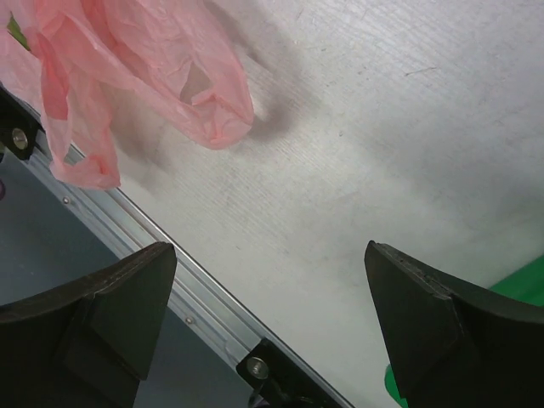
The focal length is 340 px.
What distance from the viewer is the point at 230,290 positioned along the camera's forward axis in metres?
0.393

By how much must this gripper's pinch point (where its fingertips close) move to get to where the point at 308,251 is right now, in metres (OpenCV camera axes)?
(0.041, 0.030, 0.189)

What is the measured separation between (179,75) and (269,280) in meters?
0.226

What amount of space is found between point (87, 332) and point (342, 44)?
272mm

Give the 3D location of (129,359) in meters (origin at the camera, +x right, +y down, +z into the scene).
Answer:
(-0.042, 0.047, 0.100)

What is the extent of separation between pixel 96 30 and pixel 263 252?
0.261 m

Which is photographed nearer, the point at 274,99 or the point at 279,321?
the point at 274,99

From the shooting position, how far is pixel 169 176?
38.3cm

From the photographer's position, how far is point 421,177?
27.7 cm

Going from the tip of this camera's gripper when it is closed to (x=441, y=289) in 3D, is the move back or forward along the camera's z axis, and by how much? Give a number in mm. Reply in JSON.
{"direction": "back", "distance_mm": 62}

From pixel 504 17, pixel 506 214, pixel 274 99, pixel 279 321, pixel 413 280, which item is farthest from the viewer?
pixel 279 321

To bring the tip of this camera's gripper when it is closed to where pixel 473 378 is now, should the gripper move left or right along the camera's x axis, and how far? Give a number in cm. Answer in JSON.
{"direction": "right", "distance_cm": 4.6}

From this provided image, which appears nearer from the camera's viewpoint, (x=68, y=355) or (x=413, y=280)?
(x=68, y=355)

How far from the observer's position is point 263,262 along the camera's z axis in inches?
14.33

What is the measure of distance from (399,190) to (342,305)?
0.132m

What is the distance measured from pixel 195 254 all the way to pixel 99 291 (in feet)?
1.048

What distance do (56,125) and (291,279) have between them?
0.268 metres

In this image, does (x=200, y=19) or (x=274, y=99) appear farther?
(x=274, y=99)

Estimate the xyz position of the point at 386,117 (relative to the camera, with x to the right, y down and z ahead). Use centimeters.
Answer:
(9.6, -7.0, 27.5)

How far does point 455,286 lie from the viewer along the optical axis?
0.292ft

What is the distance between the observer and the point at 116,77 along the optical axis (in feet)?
0.966

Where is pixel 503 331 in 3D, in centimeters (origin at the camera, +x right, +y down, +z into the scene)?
(4.2, 2.3, 6.0)

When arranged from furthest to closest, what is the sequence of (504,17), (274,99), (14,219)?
(14,219) → (274,99) → (504,17)

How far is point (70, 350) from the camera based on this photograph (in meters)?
0.071

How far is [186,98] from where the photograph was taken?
1.131 feet

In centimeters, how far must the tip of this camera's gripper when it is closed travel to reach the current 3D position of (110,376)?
7.8

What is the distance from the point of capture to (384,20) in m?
0.256
